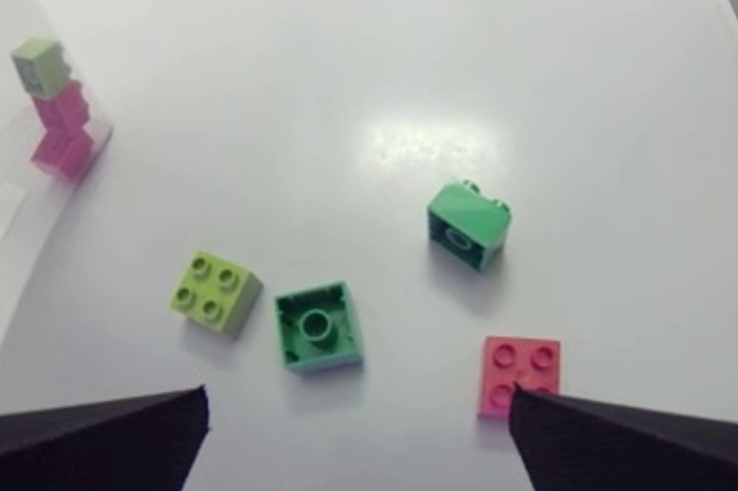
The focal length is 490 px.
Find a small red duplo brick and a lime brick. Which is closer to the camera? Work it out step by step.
Small red duplo brick: pixel (518, 361), depth ≈ 18.7 cm
Lime brick: pixel (217, 290), depth ≈ 21.7 cm
Compare the depths: 18.7 < 21.7
Closer to the camera: small red duplo brick
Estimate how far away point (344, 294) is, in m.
0.202
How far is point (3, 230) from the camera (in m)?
0.230
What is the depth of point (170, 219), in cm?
25.8
